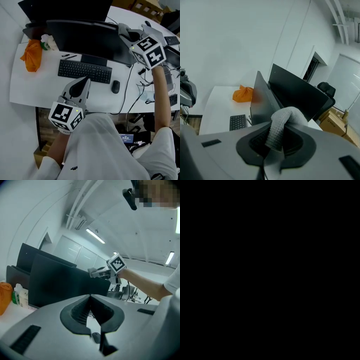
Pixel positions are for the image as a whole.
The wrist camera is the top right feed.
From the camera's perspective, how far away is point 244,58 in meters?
0.782

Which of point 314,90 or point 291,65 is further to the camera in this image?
point 291,65

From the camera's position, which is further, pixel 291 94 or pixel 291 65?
pixel 291 65

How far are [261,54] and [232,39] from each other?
1.399 ft

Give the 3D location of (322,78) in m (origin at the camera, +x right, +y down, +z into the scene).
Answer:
(1.923, -0.453, 1.850)

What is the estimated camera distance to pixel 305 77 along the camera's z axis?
2.025 m

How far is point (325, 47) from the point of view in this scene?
1175 millimetres

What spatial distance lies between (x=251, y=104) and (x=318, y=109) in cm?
45.6

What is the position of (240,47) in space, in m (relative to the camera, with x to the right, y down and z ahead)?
(-0.378, -0.538, 0.681)

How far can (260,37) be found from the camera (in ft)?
2.289

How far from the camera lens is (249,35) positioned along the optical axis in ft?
2.078

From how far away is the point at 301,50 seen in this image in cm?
101.0

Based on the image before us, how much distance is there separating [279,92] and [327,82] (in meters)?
2.280

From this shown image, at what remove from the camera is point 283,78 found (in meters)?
0.536

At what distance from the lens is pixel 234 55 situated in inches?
27.77

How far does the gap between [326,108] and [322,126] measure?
0.959 meters

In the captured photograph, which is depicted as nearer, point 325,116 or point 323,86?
point 323,86
